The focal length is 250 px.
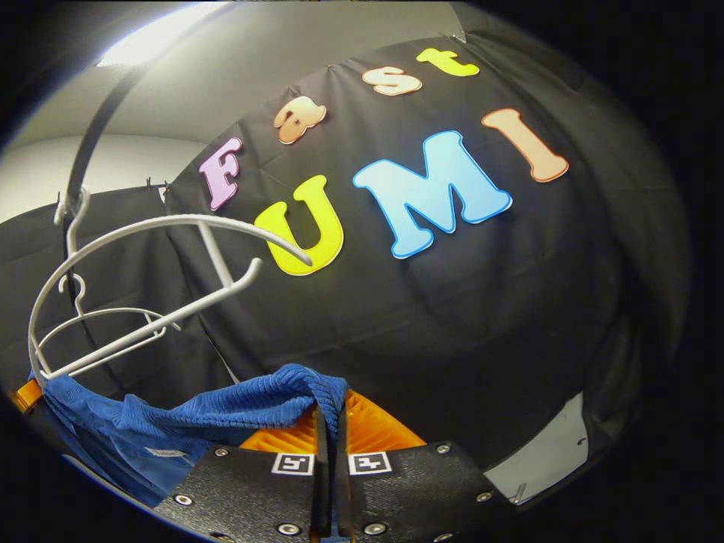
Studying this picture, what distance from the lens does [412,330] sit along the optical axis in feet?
1.907

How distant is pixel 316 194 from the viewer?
0.684m

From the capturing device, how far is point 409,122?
0.569 meters

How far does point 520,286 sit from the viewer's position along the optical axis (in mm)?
500

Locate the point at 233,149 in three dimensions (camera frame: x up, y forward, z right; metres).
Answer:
(0.585, 0.787, -0.512)

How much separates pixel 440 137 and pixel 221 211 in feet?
2.706

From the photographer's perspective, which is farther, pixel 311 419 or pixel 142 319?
pixel 142 319

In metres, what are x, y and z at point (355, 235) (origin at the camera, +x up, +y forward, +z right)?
(0.107, 0.637, -0.016)

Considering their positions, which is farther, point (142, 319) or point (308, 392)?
point (142, 319)

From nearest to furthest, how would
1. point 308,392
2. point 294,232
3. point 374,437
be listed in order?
point 374,437
point 308,392
point 294,232

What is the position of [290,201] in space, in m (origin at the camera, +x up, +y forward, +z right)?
(0.254, 0.720, -0.221)

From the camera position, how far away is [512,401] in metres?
0.515

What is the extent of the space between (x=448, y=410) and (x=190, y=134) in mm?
2949

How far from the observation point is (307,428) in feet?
0.292

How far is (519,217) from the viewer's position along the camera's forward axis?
49.1cm

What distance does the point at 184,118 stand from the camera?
1.305m

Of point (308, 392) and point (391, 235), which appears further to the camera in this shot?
point (391, 235)

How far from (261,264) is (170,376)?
2.896 ft

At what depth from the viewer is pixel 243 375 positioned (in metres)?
0.772

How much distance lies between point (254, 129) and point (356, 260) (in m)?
0.768

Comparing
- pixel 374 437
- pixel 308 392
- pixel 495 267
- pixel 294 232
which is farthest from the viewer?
pixel 294 232

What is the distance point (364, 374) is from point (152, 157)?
259.8 cm

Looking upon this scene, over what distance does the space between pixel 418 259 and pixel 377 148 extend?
1.209 feet
